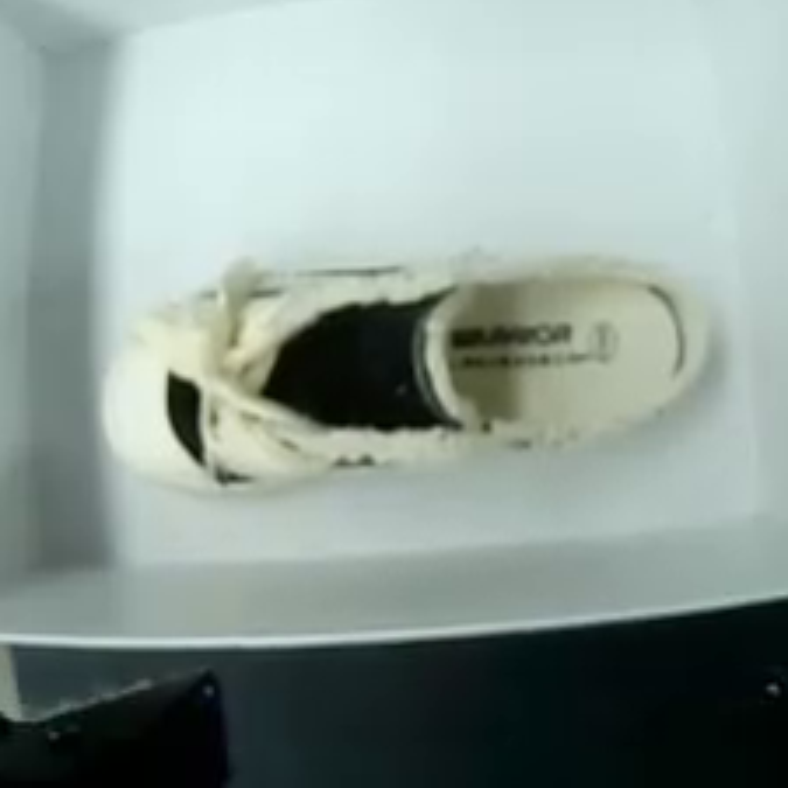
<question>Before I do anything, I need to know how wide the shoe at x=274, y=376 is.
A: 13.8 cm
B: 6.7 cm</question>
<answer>B: 6.7 cm</answer>
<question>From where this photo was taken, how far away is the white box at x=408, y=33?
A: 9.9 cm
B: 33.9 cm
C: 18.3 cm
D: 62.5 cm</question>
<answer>B: 33.9 cm</answer>
